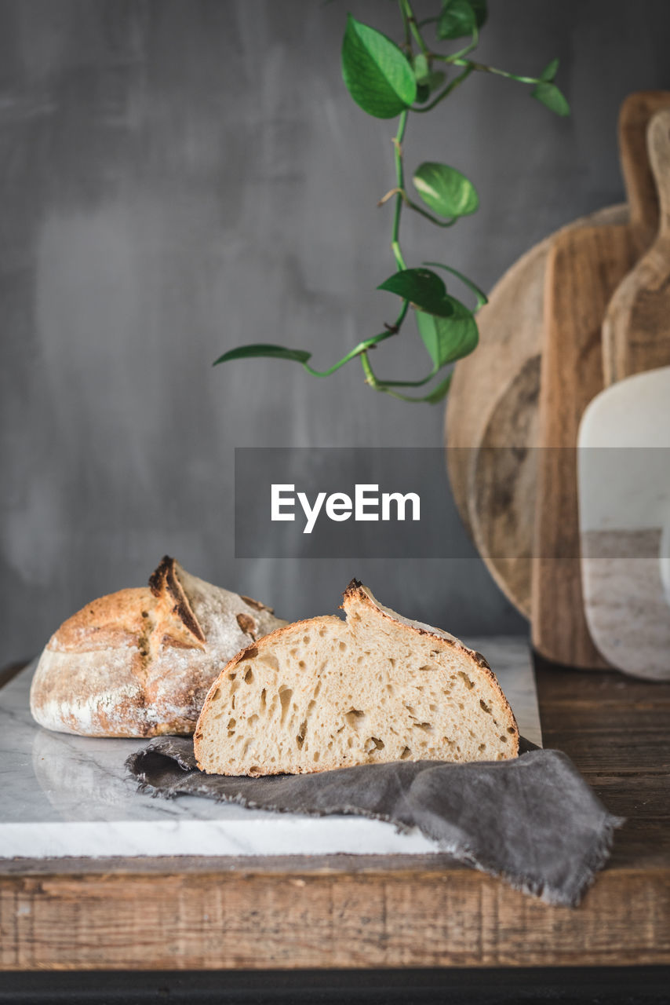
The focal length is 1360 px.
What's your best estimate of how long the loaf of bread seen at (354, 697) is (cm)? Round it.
20 cm.
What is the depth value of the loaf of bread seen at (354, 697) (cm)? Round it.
93 cm.
